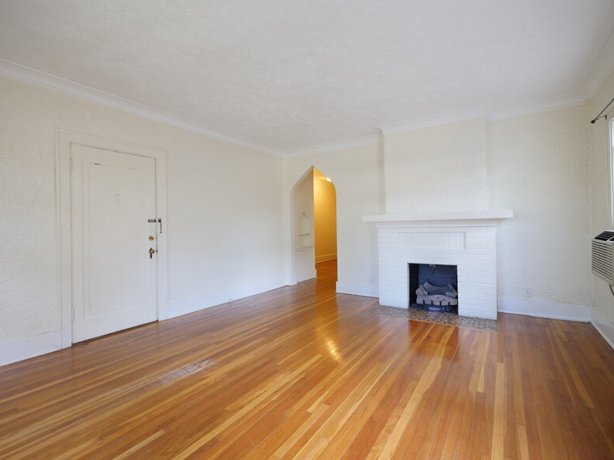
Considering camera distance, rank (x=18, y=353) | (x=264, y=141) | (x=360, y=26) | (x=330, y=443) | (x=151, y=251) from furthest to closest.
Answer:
(x=264, y=141) > (x=151, y=251) > (x=18, y=353) > (x=360, y=26) > (x=330, y=443)

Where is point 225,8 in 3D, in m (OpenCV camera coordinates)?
(-0.55, -1.49, 1.94)

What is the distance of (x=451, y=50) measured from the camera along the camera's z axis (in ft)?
8.11

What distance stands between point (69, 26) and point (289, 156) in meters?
3.92

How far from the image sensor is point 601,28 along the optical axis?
2.21 meters

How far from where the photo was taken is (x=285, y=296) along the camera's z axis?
15.9ft

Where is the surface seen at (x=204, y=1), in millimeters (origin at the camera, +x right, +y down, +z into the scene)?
(-669, -1483, 1876)

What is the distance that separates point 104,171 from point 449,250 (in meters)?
4.26

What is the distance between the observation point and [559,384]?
2.09m

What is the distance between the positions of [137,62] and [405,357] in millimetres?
3505

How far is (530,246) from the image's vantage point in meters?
3.67

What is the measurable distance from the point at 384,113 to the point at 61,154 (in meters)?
3.68

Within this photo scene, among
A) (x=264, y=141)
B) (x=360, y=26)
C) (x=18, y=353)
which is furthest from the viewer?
(x=264, y=141)

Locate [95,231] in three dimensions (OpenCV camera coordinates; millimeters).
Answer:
(-2290, 14, 3111)

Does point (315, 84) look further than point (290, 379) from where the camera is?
Yes

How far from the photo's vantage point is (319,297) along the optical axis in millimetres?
4779

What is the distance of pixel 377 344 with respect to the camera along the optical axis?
2847 mm

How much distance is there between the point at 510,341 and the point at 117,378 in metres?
3.55

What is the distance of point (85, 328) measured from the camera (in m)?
3.04

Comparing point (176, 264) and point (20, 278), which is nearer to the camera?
point (20, 278)

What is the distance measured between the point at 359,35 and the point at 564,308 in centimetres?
383

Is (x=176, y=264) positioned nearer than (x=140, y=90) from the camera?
No

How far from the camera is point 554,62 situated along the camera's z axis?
8.85 ft
